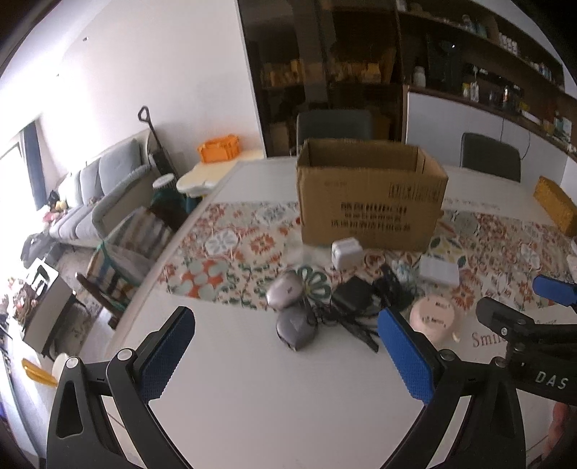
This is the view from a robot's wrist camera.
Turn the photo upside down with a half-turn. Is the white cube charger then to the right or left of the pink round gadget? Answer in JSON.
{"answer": "right"}
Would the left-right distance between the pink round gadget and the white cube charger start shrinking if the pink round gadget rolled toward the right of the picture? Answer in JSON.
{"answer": "no"}
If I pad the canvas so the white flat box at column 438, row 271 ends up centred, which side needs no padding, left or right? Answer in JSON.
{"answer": "left"}
